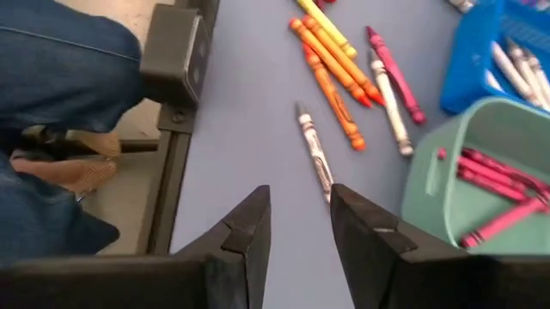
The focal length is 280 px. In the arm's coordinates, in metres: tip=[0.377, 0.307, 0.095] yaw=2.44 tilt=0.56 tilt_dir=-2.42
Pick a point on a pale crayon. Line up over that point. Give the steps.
Pale crayon: at (315, 154)
Spot straight below the gripper: (276, 204)
Error right in the picture ~ 0.027 m
Error up in the picture ~ 0.035 m
Picture right, in the arm's axes = (cos(yaw), sin(yaw)) = (cos(2.44), sin(2.44)) = (-0.764, 0.645)
Picture up, in the arm's axes = (-sin(yaw), cos(yaw)) = (-0.645, -0.764)
Move = error right * picture right + error up * picture up = 0.027 * (-0.764, 0.645) + 0.035 * (-0.645, -0.764) = (-0.043, -0.009) m
New position = tip + move = (0.377, 0.307) + (-0.043, -0.009) = (0.334, 0.298) m
Length of the move = sqrt((-0.043)**2 + (-0.009)**2) = 0.044 m
Lined up already (within 0.02 m)? 0.044 >= 0.02, so no
